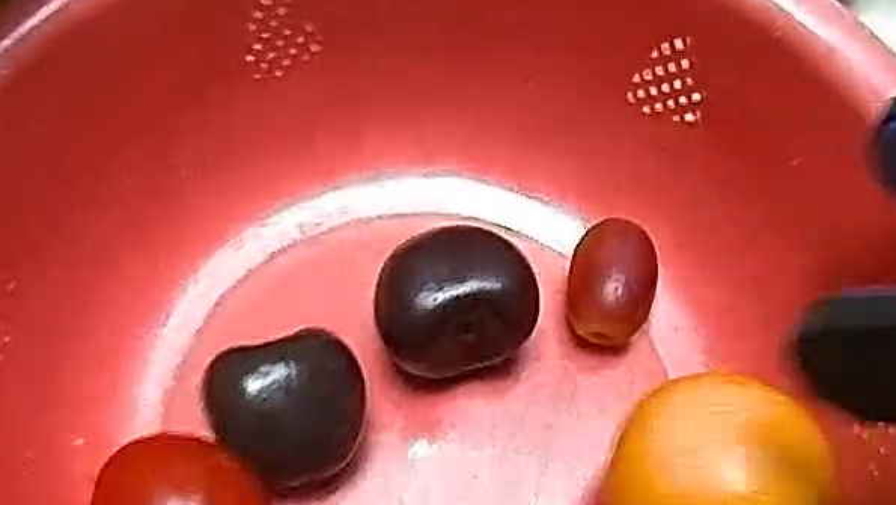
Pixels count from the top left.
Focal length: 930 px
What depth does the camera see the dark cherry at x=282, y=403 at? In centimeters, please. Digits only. 15.1
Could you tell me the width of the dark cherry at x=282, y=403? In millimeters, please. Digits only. 27
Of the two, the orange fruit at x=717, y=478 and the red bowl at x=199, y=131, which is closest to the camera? orange fruit
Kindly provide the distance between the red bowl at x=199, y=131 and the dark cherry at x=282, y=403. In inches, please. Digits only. 2.4
